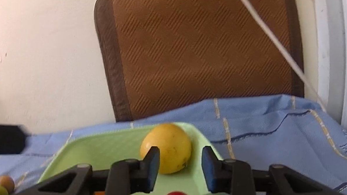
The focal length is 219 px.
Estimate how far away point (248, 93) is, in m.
0.395
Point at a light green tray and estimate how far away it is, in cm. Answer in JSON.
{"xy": [67, 149], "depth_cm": 24.8}
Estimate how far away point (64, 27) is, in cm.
38.4
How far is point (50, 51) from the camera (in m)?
0.398
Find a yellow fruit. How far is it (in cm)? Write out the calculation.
Location: (168, 147)
Edges: (149, 131), (186, 165)
Span in the image = √((186 - 149)² + (165 - 131)²) = 50 px
Real span ≈ 5.8 cm
Depth = focal length × real span / span in the image = 219 × 5.8 / 50 = 25.4 cm
